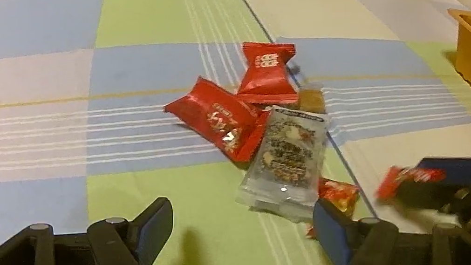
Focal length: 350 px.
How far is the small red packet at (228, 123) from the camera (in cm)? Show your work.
Actual size ≈ 5.9 cm
Endpoints: (182, 97), (260, 141)
Size in the image = √((260 − 182)² + (141 − 97)²) = 90 px
Depth = focal length × actual size / size in the image = 350 × 5.9 / 90 = 22.9 cm
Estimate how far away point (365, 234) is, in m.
0.097
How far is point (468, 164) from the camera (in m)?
0.171
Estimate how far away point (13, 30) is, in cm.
30.6
